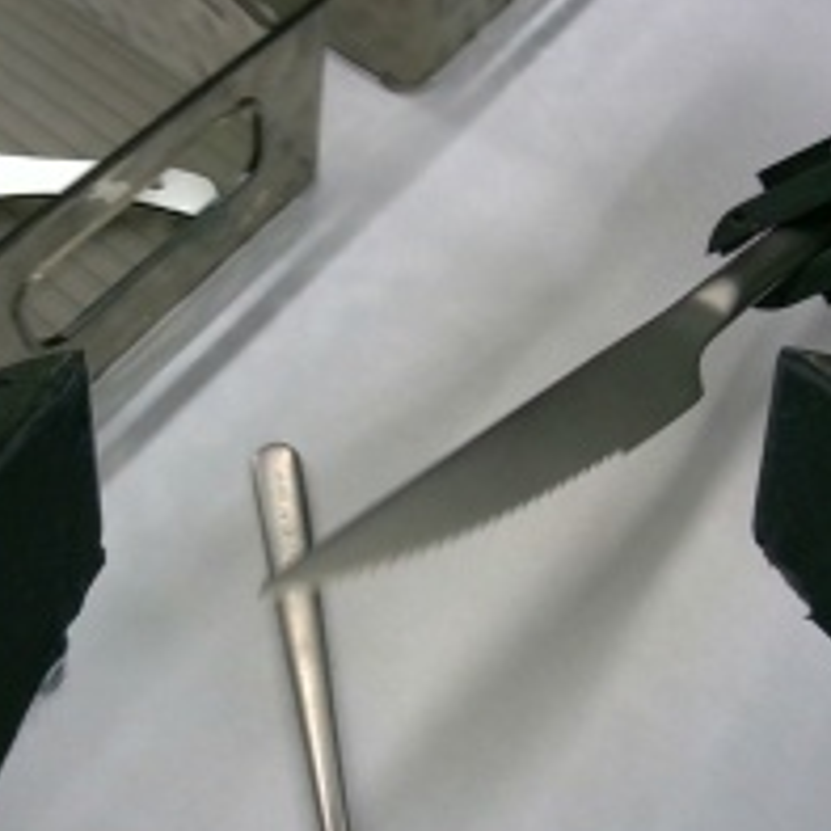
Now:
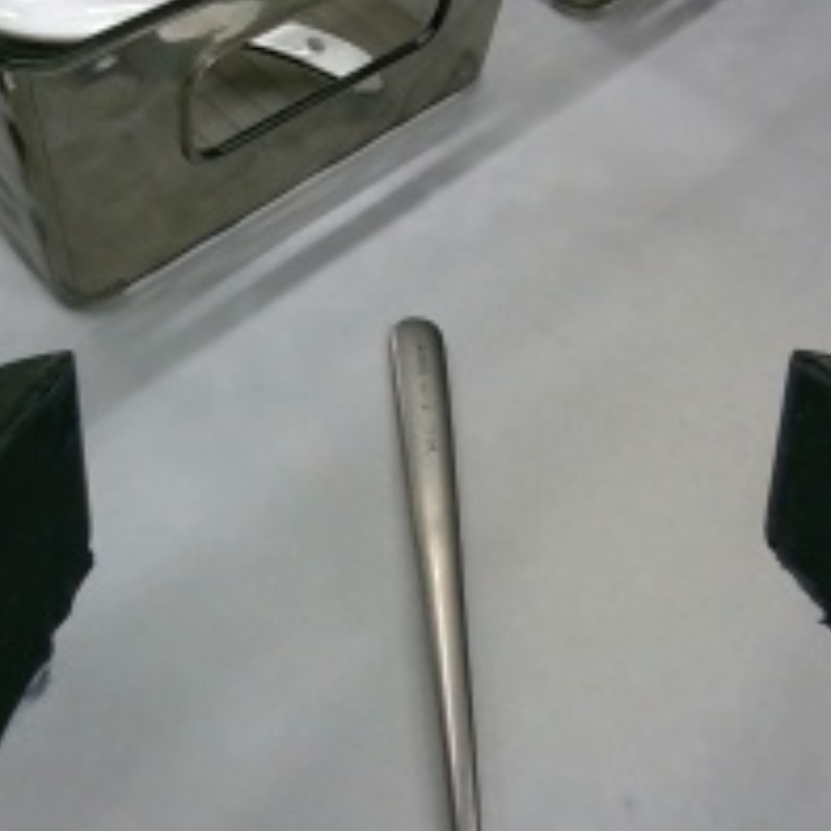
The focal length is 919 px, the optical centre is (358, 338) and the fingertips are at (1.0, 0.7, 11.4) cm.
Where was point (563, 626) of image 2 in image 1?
[424, 716]
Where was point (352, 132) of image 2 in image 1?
[201, 261]
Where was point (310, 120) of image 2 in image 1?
[154, 272]
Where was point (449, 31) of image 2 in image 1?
[266, 168]
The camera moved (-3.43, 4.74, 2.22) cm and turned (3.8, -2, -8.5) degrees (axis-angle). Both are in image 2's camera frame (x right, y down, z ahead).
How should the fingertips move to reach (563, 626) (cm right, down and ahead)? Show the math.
Match in image 1: (424, 716)
Lens distortion: small
Without the rotation = (424, 716) rotated by (-3.8, 2, 8.5) degrees = (396, 798)
Disparity in y = 798 − 626 = 172 px
Pixels from centre = 798 − 338 = 460 px
Depth = (focal length × move down − pixels from centre × move ahead) ÷ disparity = (919 × 4.74 − 460 × 2.22) ÷ 172 = (4356.06 − 1021.2) ÷ 172 = 3334.86 ÷ 172 = 19.4 cm
Right of the camera = (x − centre x) × depth ÷ focal length = (563 − 358) × 19.4 ÷ 919 = 4.3 cm
Down from the camera = (y − centre y) × depth ÷ focal length = (626 − 338) × 19.4 ÷ 919 = 6.1 cm
Offset = (right, down, depth) − fingertips = (4.3, 6.1, 19.4) − (1.0, 0.7, 11.4) = (3.3, 5.4, 8.0) cm
Between the fingers? no
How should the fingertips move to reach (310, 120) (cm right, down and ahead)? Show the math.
Match in image 1: (154, 272)
Lens distortion: small
Without the rotation = (154, 272) rotated by (-3.8, 2, 8.5) degrees = (195, 306)
Disparity in y = 306 − 120 = 186 px
Pixels from centre = 306 − 338 = -32 px
Depth = (focal length × move down − pixels from centre × move ahead) ÷ disparity = (919 × 4.74 − (-32) × 2.22) ÷ 186 = (4356.06 − (-71.04)) ÷ 186 = 4427.1 ÷ 186 = 23.8 cm
Right of the camera = (x − centre x) × depth ÷ focal length = (310 − 358) × 23.8 ÷ 919 = -1.2 cm
Down from the camera = (y − centre y) × depth ÷ focal length = (120 − 338) × 23.8 ÷ 919 = -5.6 cm
Offset = (right, down, depth) − fingertips = (-1.2, -5.6, 23.8) − (1.0, 0.7, 11.4) = (-2.2, -6.3, 12.4) cm
Between the fingers? no
